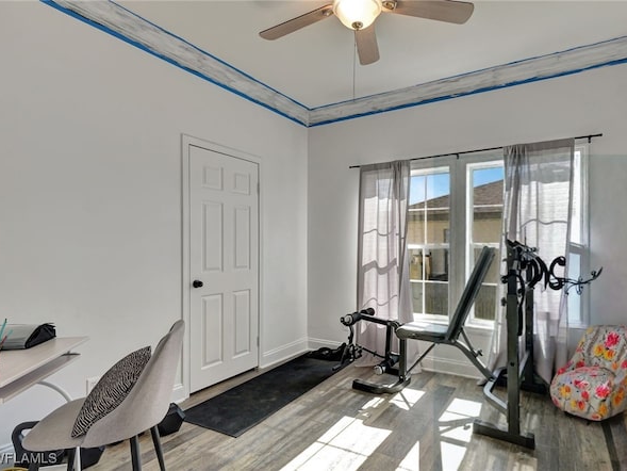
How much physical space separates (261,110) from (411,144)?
1597 mm

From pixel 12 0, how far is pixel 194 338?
2495 mm

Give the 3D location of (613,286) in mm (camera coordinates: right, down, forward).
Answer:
(2369, 399, 2798)

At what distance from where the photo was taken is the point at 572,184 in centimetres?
288

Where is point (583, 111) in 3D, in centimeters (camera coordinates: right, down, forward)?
(223, -102, 292)

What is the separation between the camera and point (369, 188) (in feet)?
12.7

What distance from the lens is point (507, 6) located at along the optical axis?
232 cm

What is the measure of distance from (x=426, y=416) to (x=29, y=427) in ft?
8.06

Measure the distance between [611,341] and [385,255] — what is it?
191 cm

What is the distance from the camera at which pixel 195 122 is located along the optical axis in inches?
121

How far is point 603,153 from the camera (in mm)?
2848

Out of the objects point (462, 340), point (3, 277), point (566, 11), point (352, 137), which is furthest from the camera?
point (352, 137)

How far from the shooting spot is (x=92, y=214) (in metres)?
2.38

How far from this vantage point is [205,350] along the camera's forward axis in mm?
3156

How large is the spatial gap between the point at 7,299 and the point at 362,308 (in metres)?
2.89

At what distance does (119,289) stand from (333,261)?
2313 mm

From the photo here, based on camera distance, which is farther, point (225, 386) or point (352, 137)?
point (352, 137)

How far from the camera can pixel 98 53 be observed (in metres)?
2.42

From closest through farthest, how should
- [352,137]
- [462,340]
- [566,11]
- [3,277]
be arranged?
[3,277]
[566,11]
[462,340]
[352,137]

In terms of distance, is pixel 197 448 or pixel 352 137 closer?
pixel 197 448

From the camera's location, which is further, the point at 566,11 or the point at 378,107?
the point at 378,107

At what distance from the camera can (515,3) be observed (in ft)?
7.52

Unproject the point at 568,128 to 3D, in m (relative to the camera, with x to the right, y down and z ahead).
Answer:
(2.14, -0.90, 2.98)
